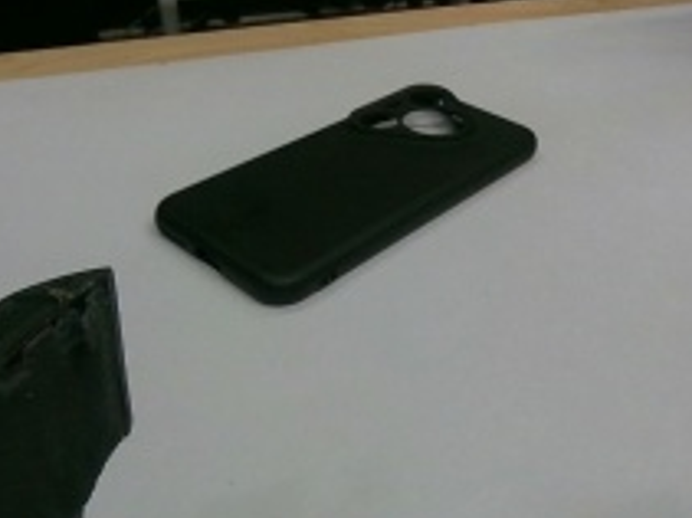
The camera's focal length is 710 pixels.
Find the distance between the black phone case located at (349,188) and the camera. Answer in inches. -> About 11 inches.
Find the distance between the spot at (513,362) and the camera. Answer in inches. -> About 9 inches.
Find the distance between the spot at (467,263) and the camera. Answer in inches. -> About 10 inches.
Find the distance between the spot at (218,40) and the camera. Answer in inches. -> About 19 inches.
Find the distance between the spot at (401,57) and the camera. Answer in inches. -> About 17 inches.
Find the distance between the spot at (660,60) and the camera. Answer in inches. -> About 17 inches.
